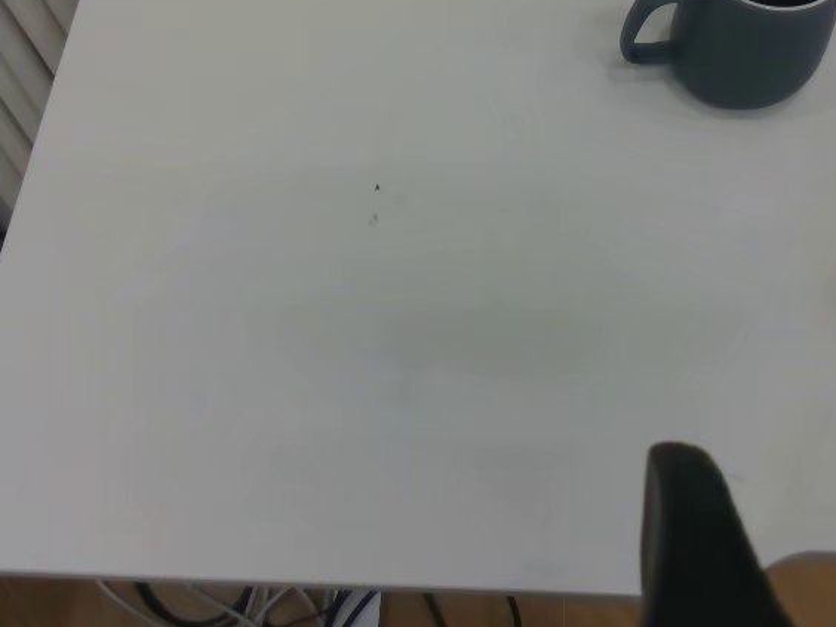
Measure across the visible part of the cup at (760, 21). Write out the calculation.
True size ≈ 11.5 cm
Endpoints: (626, 21), (835, 21)
Size in pixels = 835 − 626 = 209 px
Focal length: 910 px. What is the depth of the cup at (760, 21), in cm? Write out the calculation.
Distance from the camera = focal length × true size / size in pixels = 910 × 11.5 / 209 = 50.1 cm
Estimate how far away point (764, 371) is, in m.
0.490
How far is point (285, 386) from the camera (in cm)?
48.8
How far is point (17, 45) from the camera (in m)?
0.699
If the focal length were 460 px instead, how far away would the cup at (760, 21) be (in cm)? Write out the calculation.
Distance from the camera = focal length × true size / size in pixels = 460 × 11.5 / 209 = 25.3 cm
